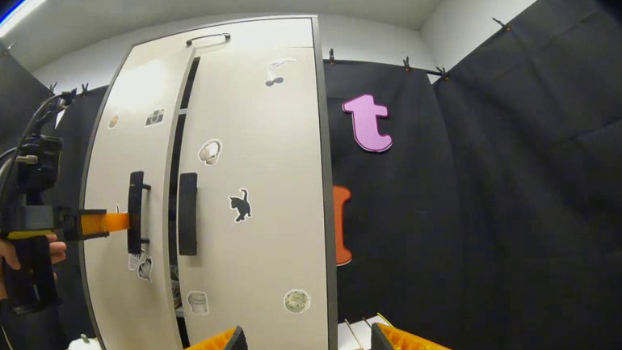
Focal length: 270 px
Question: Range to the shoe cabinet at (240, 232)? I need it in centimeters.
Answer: about 39.4cm

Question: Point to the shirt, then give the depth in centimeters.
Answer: no shirt in view

